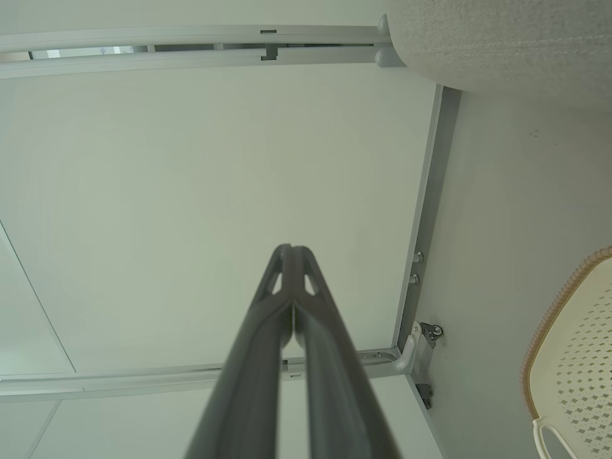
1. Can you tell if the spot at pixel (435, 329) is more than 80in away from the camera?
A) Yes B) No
B
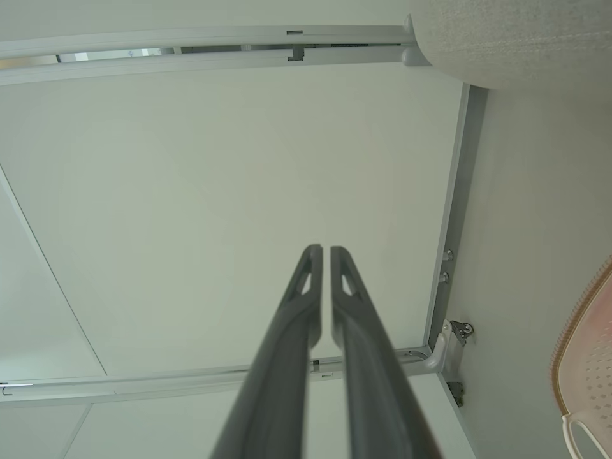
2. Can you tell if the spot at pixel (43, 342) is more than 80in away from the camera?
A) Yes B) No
B
